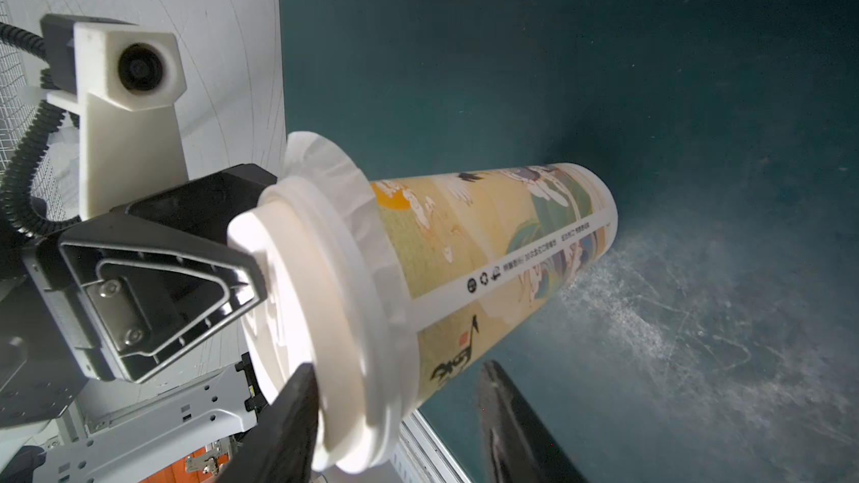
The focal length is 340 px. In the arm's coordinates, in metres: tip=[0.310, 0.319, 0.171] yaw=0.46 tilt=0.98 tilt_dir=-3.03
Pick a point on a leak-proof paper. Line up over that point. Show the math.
Leak-proof paper: at (359, 202)
Going straight down, the gripper lands at: (388, 388)
Error right in the image ≈ -0.015 m
Error up in the image ≈ 0.046 m
Image right, in the arm's axes = (cos(yaw), sin(yaw)) = (cos(0.46), sin(0.46)) = (0.896, 0.444)
Image up, in the arm's axes = (-sin(yaw), cos(yaw)) = (-0.444, 0.896)
Move = error right * image right + error up * image up = -0.015 * (0.896, 0.444) + 0.046 * (-0.444, 0.896) = (-0.034, 0.035) m
Target = tip + move = (0.310, 0.319) + (-0.034, 0.035) = (0.276, 0.354) m
Length of the move = sqrt((-0.034)^2 + 0.035^2) = 0.049 m
Lined up before the move (within 0.02 m)? 0.049 >= 0.02, so no
